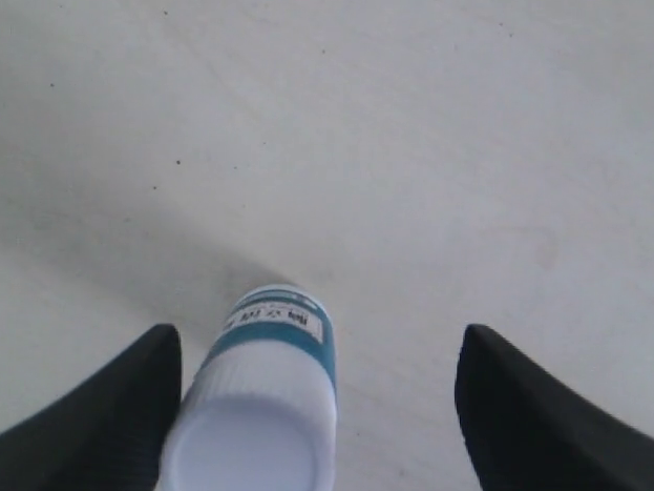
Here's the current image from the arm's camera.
- camera to the spot at x=414, y=253 distance pls
- 17.3 cm
- Compute the depth of the spot at x=498, y=199 in camera coordinates.
- 16.8 cm
- Out of the spot at x=139, y=462 and the spot at x=166, y=180, which one is the farther away?
- The spot at x=166, y=180
- Camera distance of the spot at x=585, y=52?
- 15.9 cm
- Measure the spot at x=498, y=199 to the spot at x=166, y=180, straight line.
- 11.0 cm
- How far is it from the spot at x=585, y=52 over to the spot at x=545, y=100?
- 1.8 cm
- What's the z-distance of the spot at x=349, y=350 from the camera?
- 18.0 cm
- Find the distance between the spot at x=545, y=100 and the camera.
- 16.2 cm
